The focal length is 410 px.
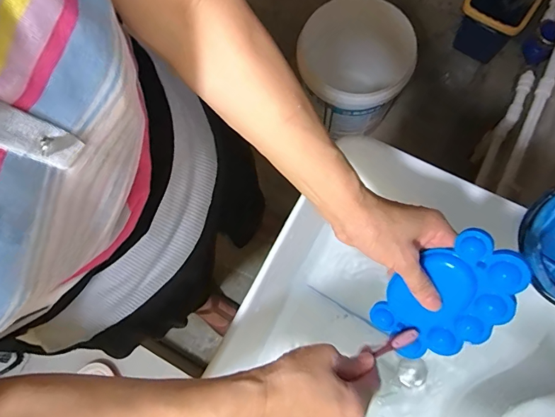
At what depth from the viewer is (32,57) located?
0.654 ft

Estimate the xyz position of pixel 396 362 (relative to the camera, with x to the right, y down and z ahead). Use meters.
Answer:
(0.148, 0.191, 0.513)

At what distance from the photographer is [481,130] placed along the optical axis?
143.6 cm

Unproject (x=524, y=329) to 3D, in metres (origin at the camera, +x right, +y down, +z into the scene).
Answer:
(0.297, 0.145, 0.497)

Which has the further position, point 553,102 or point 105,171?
point 553,102

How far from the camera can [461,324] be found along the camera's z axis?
38.5 cm

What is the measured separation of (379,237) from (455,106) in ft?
4.40

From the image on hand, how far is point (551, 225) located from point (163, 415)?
1.339ft

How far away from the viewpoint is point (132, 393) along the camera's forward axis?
31.2 cm

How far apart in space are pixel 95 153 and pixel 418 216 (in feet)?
0.86

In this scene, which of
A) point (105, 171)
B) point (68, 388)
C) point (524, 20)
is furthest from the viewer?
point (524, 20)

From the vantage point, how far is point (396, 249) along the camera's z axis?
35.2 centimetres

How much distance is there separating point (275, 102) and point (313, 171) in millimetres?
65

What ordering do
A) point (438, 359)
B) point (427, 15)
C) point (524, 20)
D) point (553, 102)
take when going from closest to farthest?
1. point (438, 359)
2. point (553, 102)
3. point (524, 20)
4. point (427, 15)

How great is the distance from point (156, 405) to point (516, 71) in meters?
1.47

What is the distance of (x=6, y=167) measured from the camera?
20.8cm

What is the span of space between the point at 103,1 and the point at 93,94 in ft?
0.17

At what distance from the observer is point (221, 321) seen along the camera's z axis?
1183mm

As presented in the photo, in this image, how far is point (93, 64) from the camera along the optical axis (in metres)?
0.23

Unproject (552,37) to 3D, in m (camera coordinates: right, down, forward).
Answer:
(0.720, -0.446, 1.085)

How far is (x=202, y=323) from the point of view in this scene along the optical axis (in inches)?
50.24

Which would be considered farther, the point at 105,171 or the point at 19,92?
the point at 105,171

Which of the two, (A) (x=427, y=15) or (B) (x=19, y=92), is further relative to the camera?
(A) (x=427, y=15)
